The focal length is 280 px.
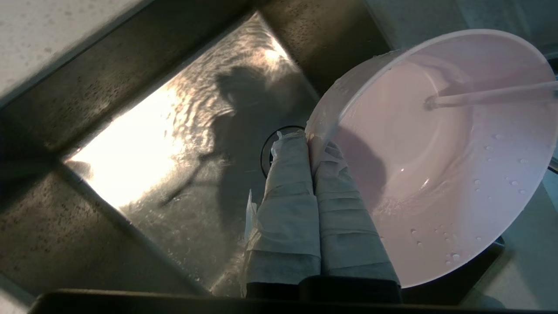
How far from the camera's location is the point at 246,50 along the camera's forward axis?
0.466 m

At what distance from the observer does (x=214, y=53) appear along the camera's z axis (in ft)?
1.478

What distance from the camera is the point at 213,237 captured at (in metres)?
0.478

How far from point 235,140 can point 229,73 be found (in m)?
0.111

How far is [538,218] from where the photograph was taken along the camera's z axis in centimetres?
39.1

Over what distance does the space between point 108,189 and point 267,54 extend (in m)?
0.331

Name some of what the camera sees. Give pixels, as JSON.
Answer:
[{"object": "pale pink bowl", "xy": [436, 152]}]

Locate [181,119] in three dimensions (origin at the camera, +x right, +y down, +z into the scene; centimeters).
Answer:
(-15.5, -6.0, 44.5)

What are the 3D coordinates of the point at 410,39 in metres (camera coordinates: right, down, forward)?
(0.155, -0.139, 0.329)

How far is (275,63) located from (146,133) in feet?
0.786

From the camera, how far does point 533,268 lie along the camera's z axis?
1.268 feet

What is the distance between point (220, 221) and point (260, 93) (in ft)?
0.747

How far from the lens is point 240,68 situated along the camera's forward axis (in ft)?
1.528

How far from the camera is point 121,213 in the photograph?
430mm

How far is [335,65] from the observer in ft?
1.402
